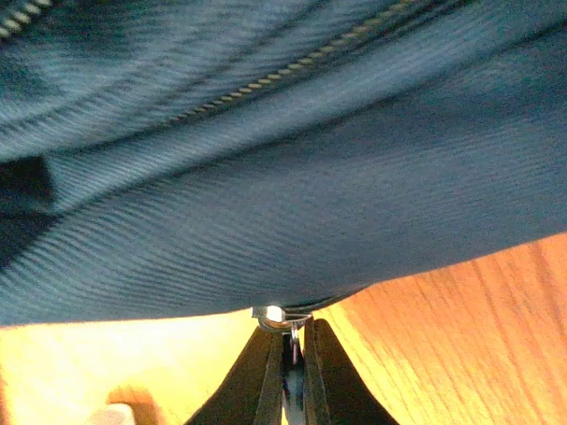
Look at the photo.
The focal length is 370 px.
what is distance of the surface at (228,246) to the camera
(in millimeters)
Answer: I'd estimate 69 mm.
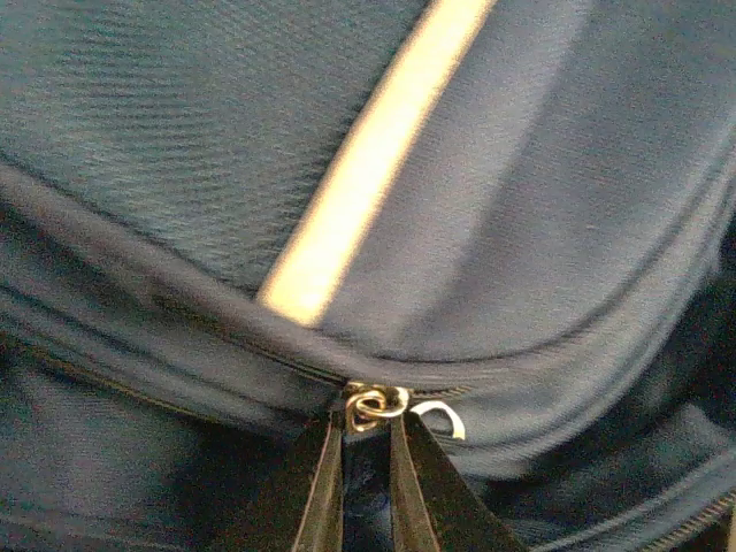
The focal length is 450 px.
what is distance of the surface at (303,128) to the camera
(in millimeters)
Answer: I'd estimate 86 mm.
